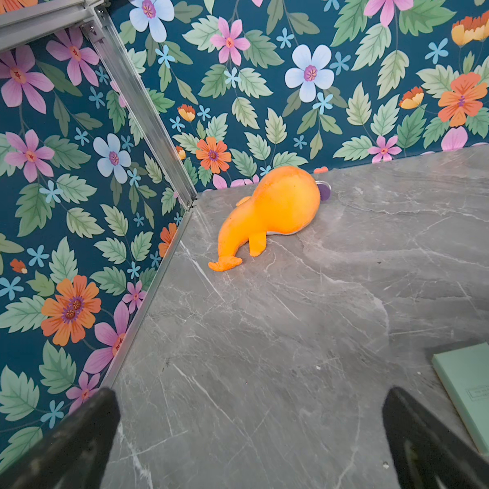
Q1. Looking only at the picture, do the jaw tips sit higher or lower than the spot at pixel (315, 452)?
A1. higher

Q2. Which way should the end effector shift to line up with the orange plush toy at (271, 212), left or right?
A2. right

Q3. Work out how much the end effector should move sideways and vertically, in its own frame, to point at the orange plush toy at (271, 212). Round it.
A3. right 1 inch; down 3 inches

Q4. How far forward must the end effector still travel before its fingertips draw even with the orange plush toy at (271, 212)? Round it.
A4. 15 inches

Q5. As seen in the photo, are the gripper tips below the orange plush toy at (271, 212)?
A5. yes

